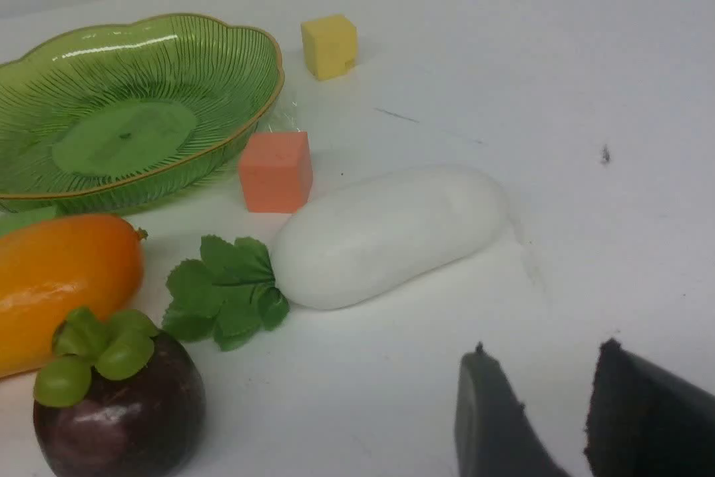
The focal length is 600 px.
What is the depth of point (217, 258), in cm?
29.3
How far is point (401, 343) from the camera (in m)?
0.29
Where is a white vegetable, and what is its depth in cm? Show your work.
Pixel: (389, 233)
Opposite edges: (275, 276), (499, 186)
Size in pixels = sqrt((499 - 275)^2 + (276 - 186)^2) = 241 px
Physical size ≈ 12.5 cm
Distance = focal length * physical size / size in pixels = 600 * 12.5 / 241 = 31.1 cm
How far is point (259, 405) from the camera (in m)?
0.27
